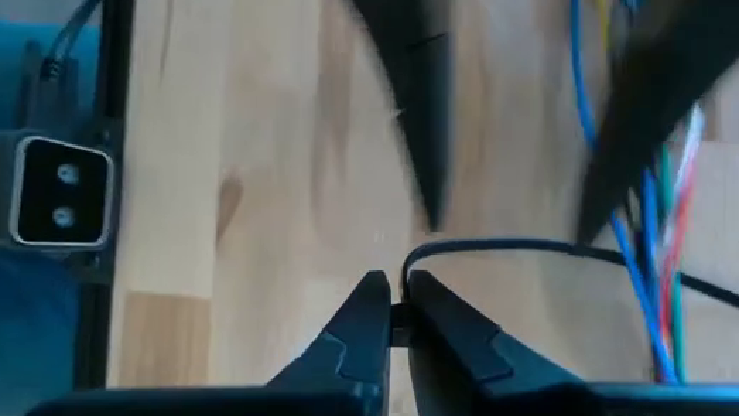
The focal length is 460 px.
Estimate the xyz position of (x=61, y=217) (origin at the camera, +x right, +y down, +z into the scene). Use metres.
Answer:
(-0.127, 0.004, 0.184)

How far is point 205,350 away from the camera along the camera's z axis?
0.660 feet

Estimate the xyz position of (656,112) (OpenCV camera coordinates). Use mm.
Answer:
(57, -19, 92)

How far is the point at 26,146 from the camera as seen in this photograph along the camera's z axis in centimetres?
16.9

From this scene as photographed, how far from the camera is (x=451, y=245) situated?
0.603ft

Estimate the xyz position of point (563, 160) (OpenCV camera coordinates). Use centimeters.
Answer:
(7.4, -1.8, 17.8)

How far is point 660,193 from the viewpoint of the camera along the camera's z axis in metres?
0.17

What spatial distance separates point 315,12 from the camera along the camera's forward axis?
0.668ft

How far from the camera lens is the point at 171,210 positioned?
21.0 cm

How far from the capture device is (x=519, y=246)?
0.18 metres

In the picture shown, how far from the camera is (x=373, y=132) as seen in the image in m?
0.19

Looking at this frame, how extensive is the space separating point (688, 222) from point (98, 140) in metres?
0.25

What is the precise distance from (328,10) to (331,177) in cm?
7.4

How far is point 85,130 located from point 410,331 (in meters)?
0.19

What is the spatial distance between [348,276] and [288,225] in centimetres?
3.4

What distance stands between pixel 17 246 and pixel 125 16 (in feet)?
0.41

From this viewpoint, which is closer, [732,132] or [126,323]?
[732,132]

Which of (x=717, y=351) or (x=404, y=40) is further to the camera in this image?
(x=717, y=351)

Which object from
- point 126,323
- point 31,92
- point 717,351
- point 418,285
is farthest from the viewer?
point 126,323

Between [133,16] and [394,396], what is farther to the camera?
[133,16]

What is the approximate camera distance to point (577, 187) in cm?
17.6

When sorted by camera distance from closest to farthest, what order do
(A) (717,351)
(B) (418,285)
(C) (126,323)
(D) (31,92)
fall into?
(B) (418,285), (A) (717,351), (D) (31,92), (C) (126,323)

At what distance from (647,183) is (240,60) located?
0.18 m
